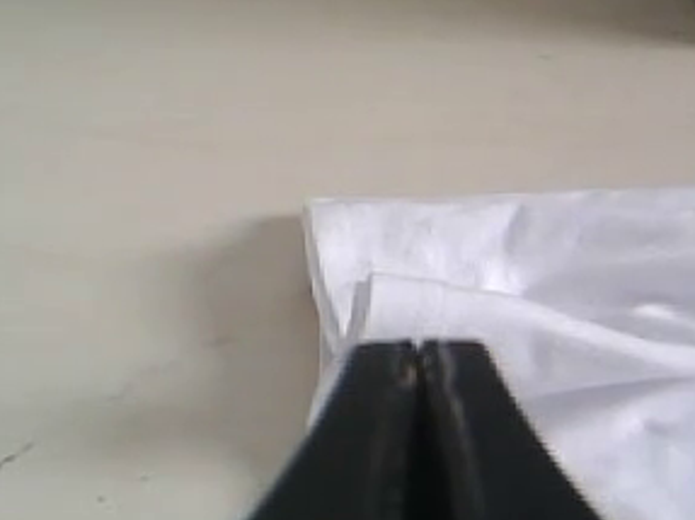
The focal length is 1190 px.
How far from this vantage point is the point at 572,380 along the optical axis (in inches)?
13.77

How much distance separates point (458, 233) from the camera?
1.330ft

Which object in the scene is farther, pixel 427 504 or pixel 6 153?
pixel 6 153

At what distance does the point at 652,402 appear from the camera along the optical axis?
1.130 ft

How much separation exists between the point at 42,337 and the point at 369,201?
117mm

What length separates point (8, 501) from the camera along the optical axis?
33.3 centimetres

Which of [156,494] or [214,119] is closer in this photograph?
[156,494]

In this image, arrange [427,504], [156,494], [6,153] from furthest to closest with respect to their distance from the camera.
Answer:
[6,153]
[156,494]
[427,504]

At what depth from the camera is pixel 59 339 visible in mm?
376

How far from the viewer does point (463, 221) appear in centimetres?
40.9

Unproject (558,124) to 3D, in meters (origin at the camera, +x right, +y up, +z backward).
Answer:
(0.081, 0.052, -0.451)

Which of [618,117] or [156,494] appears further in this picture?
[618,117]

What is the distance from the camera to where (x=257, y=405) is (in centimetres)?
35.3

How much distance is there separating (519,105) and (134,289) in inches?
6.62

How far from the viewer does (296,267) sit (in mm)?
395

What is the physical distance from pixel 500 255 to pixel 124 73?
185mm

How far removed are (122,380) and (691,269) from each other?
0.182 m

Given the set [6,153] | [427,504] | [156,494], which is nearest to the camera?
[427,504]

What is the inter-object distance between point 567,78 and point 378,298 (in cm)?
16.2

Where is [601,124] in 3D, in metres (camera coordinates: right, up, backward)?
(0.098, 0.052, -0.450)

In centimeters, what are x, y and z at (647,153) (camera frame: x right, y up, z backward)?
(11.1, 3.9, -43.5)

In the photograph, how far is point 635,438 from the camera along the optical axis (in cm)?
33.5

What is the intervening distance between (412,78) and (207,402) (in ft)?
0.594
